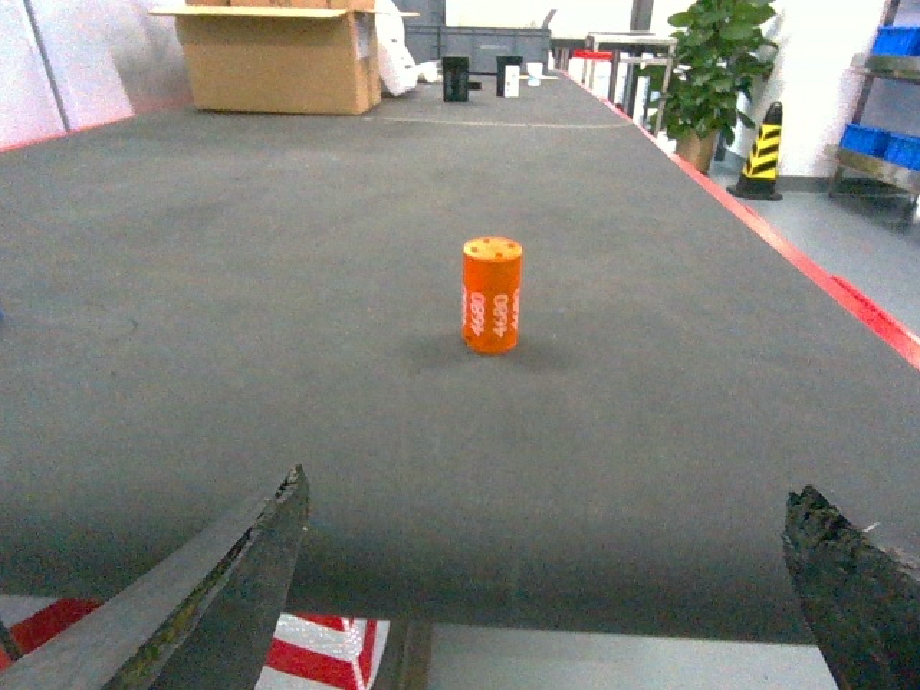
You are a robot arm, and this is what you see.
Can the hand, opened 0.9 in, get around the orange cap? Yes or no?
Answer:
No
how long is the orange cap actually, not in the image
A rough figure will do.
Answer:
4 in
